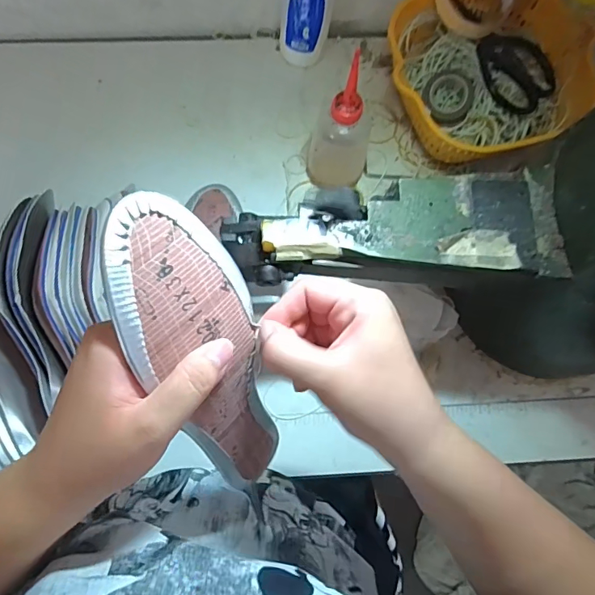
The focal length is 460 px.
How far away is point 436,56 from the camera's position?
1.699 feet

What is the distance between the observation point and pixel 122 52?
559 millimetres

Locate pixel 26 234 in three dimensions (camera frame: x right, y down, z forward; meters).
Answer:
(-0.251, -0.058, 0.413)

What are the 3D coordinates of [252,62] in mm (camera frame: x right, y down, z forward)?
(-56, -289, 568)

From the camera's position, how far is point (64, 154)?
509mm

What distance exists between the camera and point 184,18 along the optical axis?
1.803ft

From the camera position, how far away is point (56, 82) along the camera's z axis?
539 millimetres

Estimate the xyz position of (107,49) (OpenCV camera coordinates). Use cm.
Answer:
(-23.3, -30.3, 55.6)

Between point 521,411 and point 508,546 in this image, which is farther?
point 521,411

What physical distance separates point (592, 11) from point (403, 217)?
0.367 m

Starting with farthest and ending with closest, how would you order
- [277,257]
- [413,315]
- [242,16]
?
[242,16] > [413,315] > [277,257]

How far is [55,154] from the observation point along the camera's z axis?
19.90 inches

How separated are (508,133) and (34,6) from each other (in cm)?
55.4

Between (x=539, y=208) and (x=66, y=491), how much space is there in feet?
1.191

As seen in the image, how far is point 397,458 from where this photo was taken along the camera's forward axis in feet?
0.823

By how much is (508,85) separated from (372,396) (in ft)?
1.417

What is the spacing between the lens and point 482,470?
0.260 meters

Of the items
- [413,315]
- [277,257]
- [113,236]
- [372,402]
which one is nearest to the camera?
[113,236]

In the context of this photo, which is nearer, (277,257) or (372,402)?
(372,402)

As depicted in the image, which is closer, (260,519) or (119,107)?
(260,519)

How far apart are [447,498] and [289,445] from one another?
9.93 inches

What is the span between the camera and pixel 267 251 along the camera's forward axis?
33.5 centimetres

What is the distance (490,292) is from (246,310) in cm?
31.0
